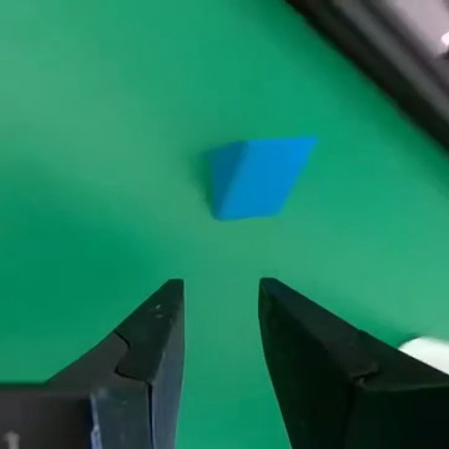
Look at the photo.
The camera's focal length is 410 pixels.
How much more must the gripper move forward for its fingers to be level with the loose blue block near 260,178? It's 6.0 centimeters.
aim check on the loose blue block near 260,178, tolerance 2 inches Yes.
